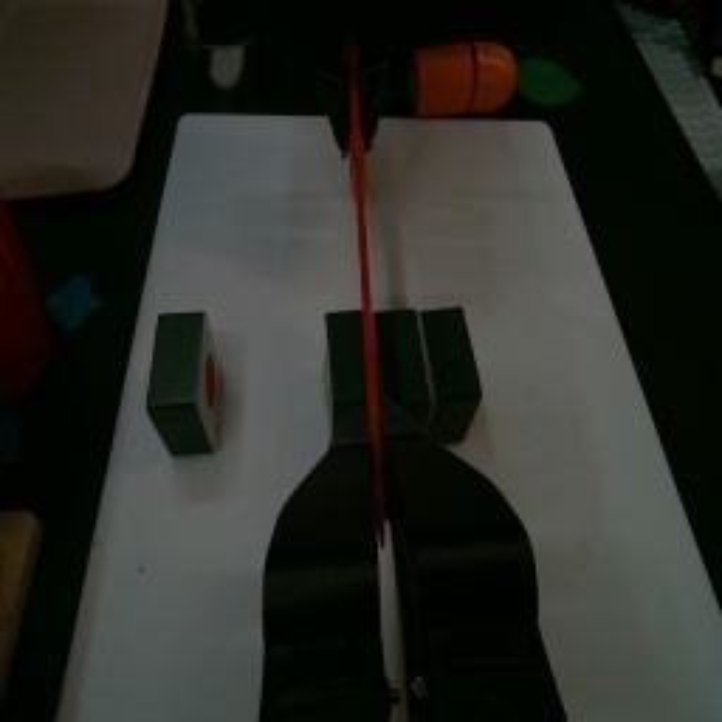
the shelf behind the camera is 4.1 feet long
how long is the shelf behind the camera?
the shelf behind the camera is 4.1 feet long.
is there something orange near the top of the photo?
yes, there's an orange object up there.
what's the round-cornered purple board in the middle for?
not sure what it's for, but it's white, not purple
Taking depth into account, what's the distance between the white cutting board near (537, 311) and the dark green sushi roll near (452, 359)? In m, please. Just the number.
0.091
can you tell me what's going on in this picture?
a dark gripper holds a red blade over dark green blocks that look like toy sushi, with another piece off to the left on a pale board.
